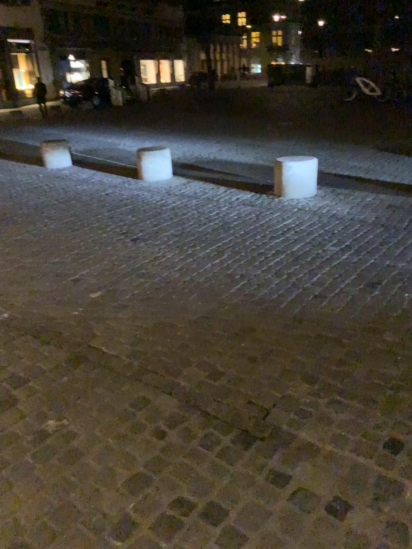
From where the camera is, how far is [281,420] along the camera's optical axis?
2002 mm

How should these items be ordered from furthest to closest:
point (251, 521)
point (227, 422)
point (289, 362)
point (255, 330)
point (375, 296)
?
point (375, 296) > point (255, 330) > point (289, 362) > point (227, 422) > point (251, 521)

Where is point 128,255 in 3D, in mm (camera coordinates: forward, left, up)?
(3844, 644, 112)

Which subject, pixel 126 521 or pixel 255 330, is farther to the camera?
pixel 255 330

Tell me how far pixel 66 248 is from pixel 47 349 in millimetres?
1627

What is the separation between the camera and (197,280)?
3.31m

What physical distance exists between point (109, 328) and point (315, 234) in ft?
7.27

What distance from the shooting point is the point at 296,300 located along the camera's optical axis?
2.97 meters

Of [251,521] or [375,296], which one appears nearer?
[251,521]

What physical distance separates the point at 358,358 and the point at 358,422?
478 mm

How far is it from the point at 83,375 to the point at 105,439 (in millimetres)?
512

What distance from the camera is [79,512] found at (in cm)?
160

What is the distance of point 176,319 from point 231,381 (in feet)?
2.27

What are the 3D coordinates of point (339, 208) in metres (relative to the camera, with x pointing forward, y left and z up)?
(5.00, -1.47, 0.66)

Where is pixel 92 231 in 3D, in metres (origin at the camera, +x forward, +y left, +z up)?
(4.46, 1.10, 0.36)

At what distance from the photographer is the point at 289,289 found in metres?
3.11

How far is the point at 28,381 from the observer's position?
2316mm

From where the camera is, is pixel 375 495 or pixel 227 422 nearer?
pixel 375 495

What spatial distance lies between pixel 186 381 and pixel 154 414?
0.89ft

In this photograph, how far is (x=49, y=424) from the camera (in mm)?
2012

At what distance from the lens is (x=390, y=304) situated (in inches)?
112

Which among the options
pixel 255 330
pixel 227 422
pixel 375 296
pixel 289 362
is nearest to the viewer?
pixel 227 422

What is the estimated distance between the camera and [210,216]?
4.78m
